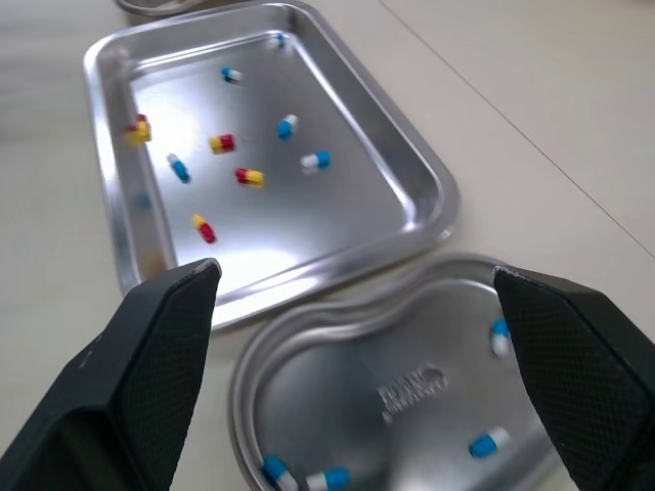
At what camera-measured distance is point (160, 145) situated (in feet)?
1.007

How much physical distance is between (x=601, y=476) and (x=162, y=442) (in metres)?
0.074

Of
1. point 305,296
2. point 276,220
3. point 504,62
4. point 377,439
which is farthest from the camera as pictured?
point 504,62

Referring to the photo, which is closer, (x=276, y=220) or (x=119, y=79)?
(x=276, y=220)

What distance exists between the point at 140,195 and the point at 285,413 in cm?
17.6

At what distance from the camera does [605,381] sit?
0.063 meters

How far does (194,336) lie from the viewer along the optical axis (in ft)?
0.275

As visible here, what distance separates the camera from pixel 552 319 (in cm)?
7.8

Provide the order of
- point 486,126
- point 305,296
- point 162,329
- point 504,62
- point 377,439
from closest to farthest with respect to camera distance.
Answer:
point 162,329 → point 377,439 → point 305,296 → point 486,126 → point 504,62

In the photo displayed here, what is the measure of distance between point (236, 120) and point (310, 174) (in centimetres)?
8.5

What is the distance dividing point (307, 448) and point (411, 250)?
4.60 inches

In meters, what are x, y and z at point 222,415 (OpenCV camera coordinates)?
(-0.053, 0.086, 0.201)

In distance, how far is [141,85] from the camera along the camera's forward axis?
0.346 meters

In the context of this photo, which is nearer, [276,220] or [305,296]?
[305,296]

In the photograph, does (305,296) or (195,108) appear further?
(195,108)

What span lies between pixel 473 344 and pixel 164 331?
19.0 centimetres

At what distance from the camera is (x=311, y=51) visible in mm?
361

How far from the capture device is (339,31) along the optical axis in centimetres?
39.5

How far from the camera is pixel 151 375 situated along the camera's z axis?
0.064 metres

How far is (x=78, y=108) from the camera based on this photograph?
33.3cm

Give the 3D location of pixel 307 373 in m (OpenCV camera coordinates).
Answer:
(-0.011, 0.067, 0.210)

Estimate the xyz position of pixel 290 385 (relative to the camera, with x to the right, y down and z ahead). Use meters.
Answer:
(-0.020, 0.072, 0.207)

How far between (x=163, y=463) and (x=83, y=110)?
0.352 m
